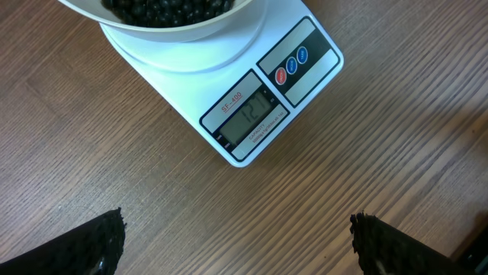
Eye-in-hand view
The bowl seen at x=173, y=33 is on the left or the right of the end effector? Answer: Left
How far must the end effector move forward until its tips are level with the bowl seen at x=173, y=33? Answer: 7.7 cm
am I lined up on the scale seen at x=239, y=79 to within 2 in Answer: Yes
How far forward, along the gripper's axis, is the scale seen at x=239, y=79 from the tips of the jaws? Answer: 15.1 cm
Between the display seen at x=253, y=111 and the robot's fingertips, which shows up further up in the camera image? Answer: The display seen at x=253, y=111
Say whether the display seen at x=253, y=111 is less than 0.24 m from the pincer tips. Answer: Yes
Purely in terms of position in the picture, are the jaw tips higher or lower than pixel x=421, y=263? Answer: Higher
